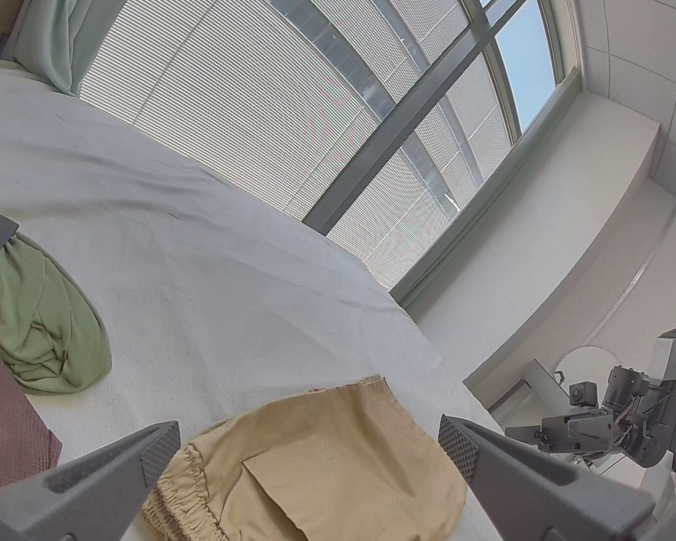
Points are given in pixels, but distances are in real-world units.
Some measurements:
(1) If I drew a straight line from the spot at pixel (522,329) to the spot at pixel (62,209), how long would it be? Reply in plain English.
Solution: Best guess: 2.43 m.
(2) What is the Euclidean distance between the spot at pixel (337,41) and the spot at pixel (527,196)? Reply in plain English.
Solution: 1.76 m or so.
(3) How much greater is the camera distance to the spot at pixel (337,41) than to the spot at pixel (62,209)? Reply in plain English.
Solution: Roughly 0.82 m farther from the camera.
